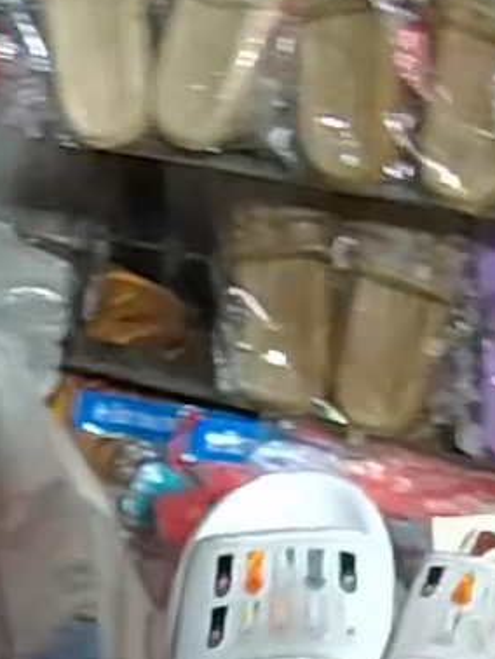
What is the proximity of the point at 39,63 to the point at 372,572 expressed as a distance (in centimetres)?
45.0

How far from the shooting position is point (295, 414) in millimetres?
932

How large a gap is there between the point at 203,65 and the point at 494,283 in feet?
0.97

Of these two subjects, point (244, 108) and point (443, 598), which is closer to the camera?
point (443, 598)

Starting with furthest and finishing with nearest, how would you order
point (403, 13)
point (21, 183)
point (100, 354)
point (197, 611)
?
point (21, 183)
point (100, 354)
point (403, 13)
point (197, 611)

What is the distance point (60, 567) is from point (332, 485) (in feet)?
0.53

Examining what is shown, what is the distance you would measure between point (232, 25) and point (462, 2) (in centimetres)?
15.4

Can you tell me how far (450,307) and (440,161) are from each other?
0.499ft

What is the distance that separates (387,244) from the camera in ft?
2.92

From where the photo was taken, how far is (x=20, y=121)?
80.4cm

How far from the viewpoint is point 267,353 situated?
94.1 cm

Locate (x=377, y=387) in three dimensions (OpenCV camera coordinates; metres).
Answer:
(0.103, 0.045, 0.916)

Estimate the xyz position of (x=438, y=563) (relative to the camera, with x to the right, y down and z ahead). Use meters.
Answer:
(0.088, 0.108, 0.547)

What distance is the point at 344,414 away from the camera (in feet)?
3.02

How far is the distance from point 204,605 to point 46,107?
0.43 meters

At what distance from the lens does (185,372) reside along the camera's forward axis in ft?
3.22

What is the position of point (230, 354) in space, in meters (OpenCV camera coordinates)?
(-0.014, 0.020, 0.945)

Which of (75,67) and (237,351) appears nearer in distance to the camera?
(75,67)

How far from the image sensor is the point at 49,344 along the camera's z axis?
3.646 ft

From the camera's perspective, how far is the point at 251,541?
20.61 inches

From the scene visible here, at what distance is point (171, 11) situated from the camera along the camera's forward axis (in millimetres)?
793

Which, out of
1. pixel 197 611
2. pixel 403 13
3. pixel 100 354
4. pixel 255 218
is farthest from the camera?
pixel 100 354

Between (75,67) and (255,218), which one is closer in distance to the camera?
(75,67)
